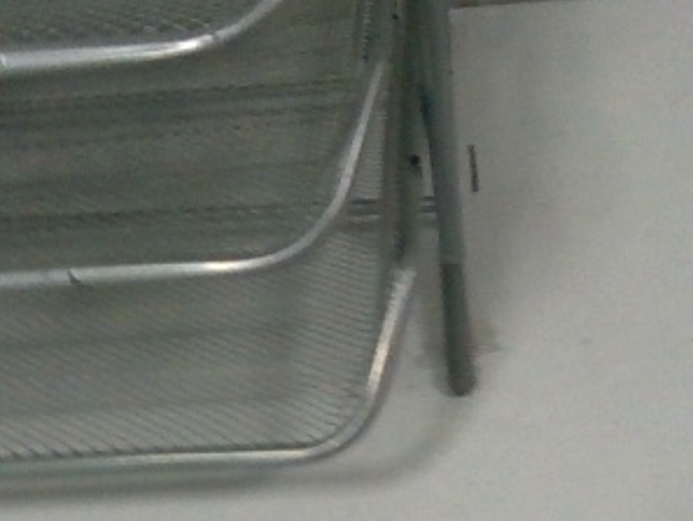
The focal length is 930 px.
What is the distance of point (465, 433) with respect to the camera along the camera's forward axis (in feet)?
1.086

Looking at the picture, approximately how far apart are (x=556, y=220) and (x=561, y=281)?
42 millimetres

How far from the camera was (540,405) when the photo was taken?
1.107 ft

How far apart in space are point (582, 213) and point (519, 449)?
0.463ft

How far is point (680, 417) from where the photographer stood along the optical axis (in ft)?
1.061

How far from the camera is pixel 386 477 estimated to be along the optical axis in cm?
32.1

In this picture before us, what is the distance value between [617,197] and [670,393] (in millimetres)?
123

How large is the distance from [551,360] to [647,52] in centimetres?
24.6

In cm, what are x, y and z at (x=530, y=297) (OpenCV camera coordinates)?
(7.7, 1.6, 38.3)

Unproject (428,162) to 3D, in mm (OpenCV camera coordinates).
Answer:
(31, -36, 352)

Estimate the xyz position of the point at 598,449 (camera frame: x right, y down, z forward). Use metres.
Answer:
(0.089, 0.066, 0.318)

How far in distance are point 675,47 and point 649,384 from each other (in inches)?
10.16

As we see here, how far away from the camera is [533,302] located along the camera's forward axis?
381 mm

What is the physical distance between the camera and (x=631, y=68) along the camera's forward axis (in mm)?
513

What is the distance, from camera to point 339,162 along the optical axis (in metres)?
0.277

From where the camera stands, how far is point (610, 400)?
1.095 feet

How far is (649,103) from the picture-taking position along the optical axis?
0.485 m
